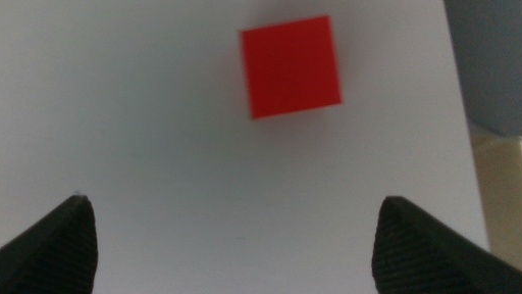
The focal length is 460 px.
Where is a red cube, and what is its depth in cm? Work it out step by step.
Location: (291, 66)
Edge pixels: (245, 74), (336, 59)
Span in the image = sqrt((336 - 245)^2 + (74 - 59)^2) = 92 px
Real span: about 4.7 cm
Distance = focal length * real span / span in the image = 460 * 4.7 / 92 = 23.5 cm
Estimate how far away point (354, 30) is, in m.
0.29
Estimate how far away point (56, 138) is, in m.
0.30
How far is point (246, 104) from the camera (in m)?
0.29
